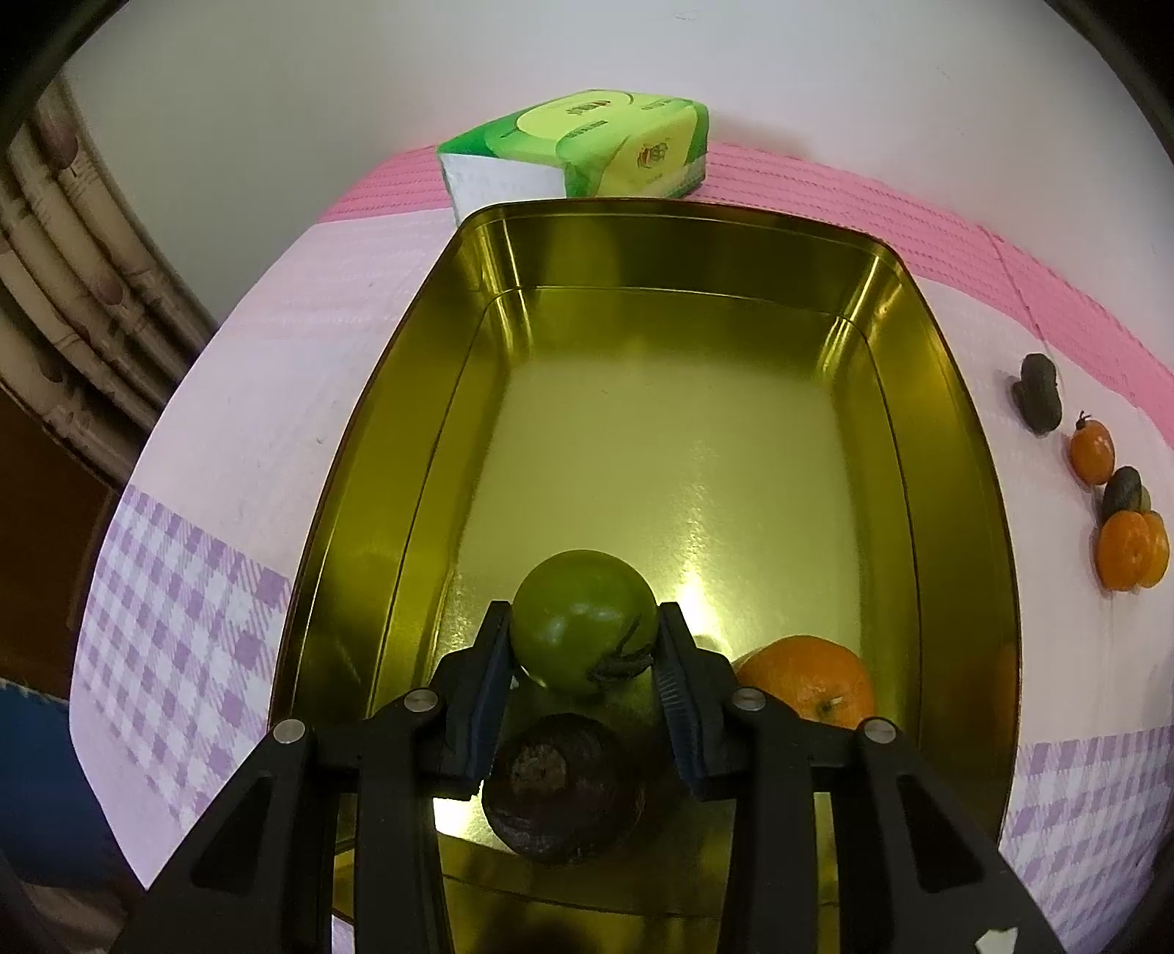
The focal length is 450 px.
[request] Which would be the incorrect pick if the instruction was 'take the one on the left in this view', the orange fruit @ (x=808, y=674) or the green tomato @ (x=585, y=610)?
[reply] the orange fruit
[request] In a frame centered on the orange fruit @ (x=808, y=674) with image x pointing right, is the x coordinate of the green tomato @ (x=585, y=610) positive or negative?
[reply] negative
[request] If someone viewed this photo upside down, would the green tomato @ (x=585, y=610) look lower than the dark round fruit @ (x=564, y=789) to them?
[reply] yes
